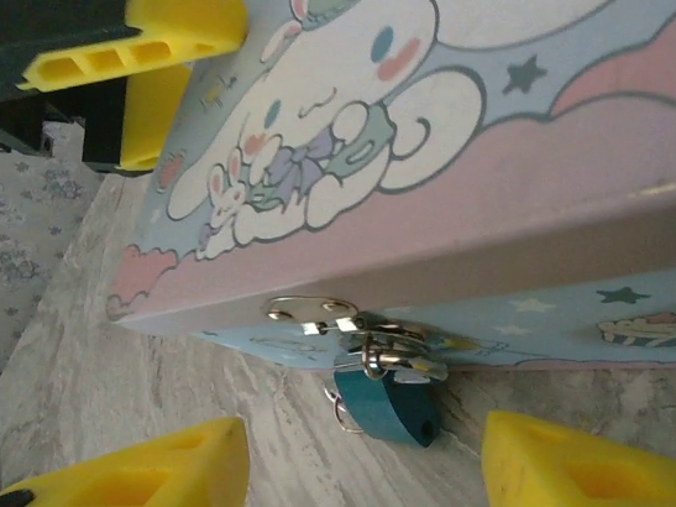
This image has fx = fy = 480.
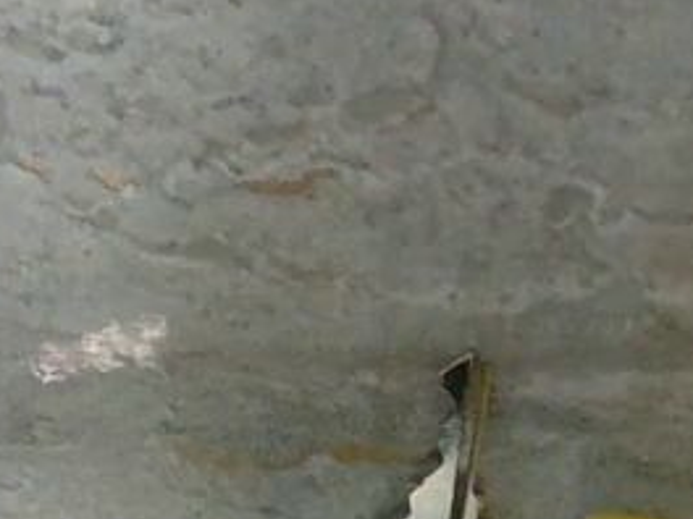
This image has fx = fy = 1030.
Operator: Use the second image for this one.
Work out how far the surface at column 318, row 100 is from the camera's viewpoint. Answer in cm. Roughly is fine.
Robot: around 8 centimeters
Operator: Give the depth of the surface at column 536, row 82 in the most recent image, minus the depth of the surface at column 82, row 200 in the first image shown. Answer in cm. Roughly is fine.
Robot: -56 centimeters
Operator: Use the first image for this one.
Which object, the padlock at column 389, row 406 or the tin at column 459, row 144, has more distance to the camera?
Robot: the padlock
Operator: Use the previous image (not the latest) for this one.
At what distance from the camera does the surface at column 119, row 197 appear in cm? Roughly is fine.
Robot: around 50 centimeters
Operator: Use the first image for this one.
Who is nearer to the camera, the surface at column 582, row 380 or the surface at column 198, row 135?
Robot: the surface at column 582, row 380
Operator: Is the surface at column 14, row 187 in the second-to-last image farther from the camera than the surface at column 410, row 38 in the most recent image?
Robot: yes
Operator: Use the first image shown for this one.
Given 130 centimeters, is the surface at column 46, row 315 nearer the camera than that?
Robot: yes
